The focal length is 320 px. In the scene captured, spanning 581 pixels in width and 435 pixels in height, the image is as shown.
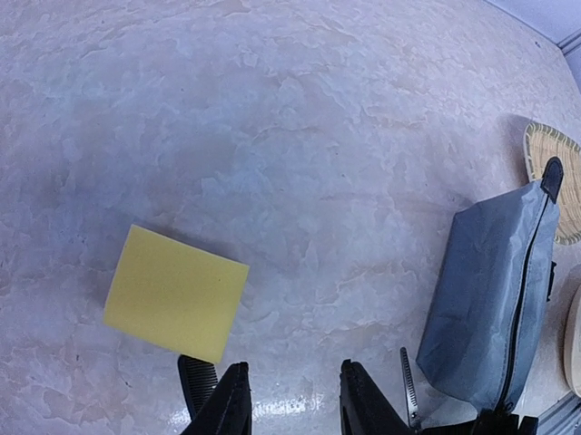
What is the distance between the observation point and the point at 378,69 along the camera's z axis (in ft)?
1.023

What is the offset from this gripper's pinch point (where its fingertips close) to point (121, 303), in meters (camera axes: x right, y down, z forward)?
(-0.112, 0.004, 0.089)

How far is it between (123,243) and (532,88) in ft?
2.033

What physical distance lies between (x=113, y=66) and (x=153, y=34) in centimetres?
5.2

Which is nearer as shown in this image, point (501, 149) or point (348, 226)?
point (348, 226)

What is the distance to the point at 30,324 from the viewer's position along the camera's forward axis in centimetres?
18.3

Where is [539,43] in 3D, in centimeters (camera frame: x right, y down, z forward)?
(53.9, -37.9, 47.5)

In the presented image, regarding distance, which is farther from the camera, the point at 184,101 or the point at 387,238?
the point at 387,238

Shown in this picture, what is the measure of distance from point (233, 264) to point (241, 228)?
4.0cm

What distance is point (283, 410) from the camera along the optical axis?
22.1 cm

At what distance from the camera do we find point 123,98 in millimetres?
237

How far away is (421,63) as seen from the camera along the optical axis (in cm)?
33.4

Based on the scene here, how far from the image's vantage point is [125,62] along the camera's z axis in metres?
0.244

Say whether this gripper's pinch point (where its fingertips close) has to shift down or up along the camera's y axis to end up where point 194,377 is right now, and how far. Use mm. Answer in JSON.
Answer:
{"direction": "down", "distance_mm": 67}

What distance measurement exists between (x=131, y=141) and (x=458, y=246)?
0.301 metres

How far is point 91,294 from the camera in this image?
20.3cm

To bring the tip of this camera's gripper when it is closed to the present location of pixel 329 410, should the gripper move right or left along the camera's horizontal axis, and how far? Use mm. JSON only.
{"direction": "right", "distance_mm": 29}

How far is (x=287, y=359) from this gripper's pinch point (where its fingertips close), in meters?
0.148

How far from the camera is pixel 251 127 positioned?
0.261m

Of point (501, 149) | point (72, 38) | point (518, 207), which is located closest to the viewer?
point (518, 207)

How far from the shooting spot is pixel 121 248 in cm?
21.6

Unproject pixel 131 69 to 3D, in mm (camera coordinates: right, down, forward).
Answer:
(-145, -135, 244)

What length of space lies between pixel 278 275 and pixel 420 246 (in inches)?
5.35

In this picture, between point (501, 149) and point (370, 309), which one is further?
point (501, 149)

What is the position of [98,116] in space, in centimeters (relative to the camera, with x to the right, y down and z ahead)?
(-16.4, -8.6, 22.9)

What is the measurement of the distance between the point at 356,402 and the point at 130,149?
239 mm

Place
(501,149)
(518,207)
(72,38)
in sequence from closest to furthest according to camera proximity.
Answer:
(518,207) < (72,38) < (501,149)
